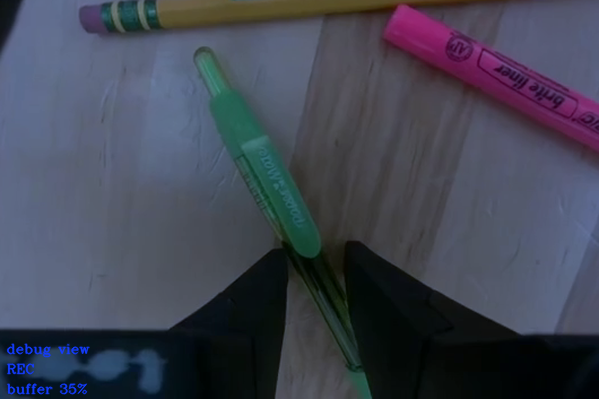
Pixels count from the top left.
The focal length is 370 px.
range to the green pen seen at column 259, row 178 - 8 centimeters
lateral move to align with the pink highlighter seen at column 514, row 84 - right 4 centimeters
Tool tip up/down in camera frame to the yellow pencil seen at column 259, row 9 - up
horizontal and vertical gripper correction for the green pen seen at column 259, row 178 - left 2 centimeters / up 3 centimeters
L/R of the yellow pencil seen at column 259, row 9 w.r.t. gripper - left
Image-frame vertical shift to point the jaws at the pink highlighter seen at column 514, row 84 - up
